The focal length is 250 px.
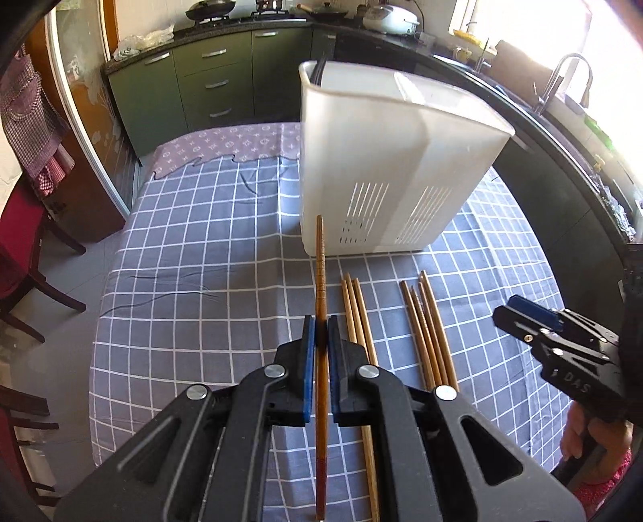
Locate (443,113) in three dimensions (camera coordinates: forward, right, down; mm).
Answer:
(103, 66, -80)

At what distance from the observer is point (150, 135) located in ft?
3.825

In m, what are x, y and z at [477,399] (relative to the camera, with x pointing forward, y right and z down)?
(0.172, 0.150, 0.129)

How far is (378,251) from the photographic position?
238 millimetres

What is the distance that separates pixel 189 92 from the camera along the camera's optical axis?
1075mm

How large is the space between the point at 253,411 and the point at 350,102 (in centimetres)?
12.9

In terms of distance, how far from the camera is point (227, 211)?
0.831 feet

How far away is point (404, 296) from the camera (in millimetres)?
221

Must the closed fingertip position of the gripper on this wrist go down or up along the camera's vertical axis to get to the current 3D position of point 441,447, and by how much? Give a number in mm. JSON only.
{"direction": "down", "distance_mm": 19}

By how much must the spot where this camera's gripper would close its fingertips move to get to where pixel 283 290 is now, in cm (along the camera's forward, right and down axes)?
(8.3, -3.1, -1.1)

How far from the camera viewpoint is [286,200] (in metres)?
0.265

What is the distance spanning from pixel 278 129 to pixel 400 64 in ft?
2.756

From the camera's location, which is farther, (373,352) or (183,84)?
(183,84)

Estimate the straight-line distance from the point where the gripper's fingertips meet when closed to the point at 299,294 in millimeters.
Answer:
85

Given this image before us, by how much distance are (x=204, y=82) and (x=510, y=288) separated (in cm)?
167.4

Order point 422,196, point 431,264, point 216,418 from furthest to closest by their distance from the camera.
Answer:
point 431,264 > point 422,196 > point 216,418

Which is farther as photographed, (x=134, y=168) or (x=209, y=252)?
(x=134, y=168)

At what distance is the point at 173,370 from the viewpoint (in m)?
0.167

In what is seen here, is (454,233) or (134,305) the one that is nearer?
(134,305)

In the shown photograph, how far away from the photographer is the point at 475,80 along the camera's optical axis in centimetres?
54.4

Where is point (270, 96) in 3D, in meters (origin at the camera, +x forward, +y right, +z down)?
(1.398, -0.338, -1.144)

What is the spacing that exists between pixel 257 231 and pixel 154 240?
0.120 metres

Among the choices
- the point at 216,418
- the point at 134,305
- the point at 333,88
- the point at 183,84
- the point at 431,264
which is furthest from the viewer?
the point at 183,84

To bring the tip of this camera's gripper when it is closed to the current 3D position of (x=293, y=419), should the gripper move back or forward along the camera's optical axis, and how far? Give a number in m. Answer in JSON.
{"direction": "back", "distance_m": 0.064}

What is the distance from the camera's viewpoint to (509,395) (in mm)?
172

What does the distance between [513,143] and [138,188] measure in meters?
1.854

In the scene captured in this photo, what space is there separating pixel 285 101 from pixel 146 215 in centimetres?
166.6
